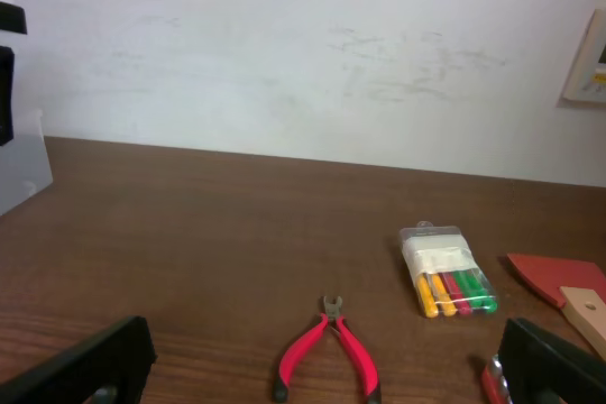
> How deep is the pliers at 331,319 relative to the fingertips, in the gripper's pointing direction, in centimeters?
Something like 16.8 centimeters.
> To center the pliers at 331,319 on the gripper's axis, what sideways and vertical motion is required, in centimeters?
Move the gripper 0.7 centimeters to the right and 14.9 centimeters down.
